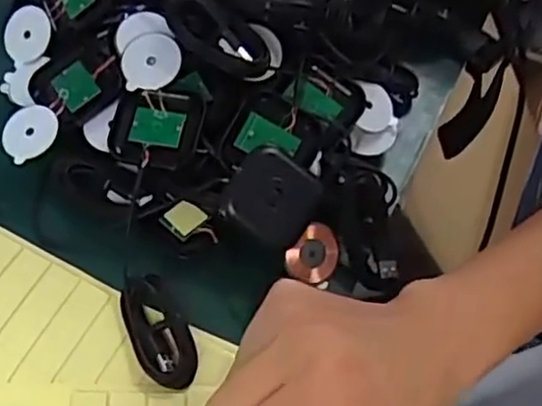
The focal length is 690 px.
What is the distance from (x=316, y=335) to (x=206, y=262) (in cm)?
21.3

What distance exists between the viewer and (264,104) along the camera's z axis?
1.546 ft

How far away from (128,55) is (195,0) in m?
0.057

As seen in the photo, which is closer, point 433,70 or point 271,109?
point 271,109

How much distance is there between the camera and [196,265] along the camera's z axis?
0.457m

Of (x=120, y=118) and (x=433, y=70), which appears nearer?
(x=120, y=118)

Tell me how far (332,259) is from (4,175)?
237mm

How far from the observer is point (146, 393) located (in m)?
0.411

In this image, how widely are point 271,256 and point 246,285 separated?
2.5 centimetres

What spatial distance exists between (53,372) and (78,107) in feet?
0.597

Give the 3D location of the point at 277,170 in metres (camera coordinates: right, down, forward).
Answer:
(0.002, -0.020, 0.457)

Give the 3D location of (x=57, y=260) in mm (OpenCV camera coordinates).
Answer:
(-147, 39, 453)

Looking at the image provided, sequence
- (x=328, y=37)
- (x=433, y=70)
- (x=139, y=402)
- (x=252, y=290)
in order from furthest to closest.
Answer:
1. (x=433, y=70)
2. (x=328, y=37)
3. (x=252, y=290)
4. (x=139, y=402)

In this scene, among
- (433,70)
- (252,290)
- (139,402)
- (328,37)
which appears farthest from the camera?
(433,70)

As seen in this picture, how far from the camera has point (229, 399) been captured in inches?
10.01

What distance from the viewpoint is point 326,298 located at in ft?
0.938

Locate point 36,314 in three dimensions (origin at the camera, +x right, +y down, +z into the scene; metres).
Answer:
(-0.155, 0.073, 0.430)

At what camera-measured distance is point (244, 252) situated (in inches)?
17.90

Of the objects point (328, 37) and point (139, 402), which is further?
point (328, 37)

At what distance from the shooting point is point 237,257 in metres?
0.455

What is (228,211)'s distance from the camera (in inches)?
17.95

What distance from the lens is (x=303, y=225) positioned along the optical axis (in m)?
0.464
